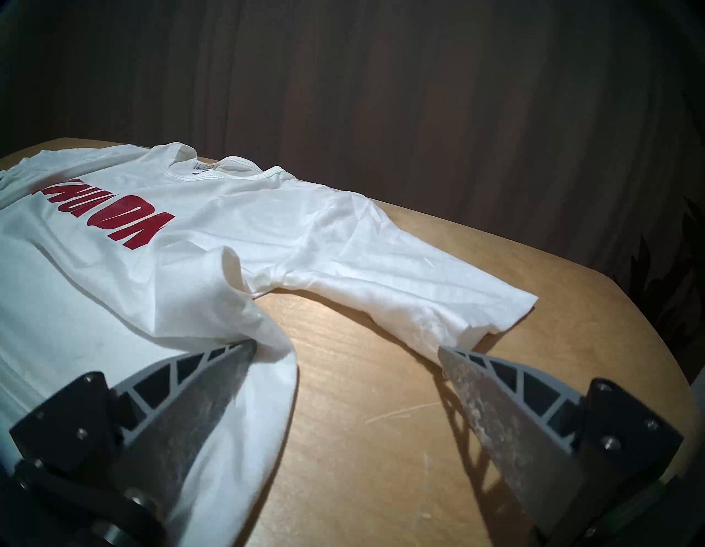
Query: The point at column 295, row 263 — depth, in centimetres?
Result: 18.8 cm.
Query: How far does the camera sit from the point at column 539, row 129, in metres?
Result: 0.714 m.
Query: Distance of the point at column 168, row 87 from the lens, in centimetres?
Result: 93.9 cm.
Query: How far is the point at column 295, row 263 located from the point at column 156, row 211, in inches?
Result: 5.5 in.
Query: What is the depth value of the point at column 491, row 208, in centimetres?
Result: 87.2 cm.
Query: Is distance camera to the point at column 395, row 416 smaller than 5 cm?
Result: No.
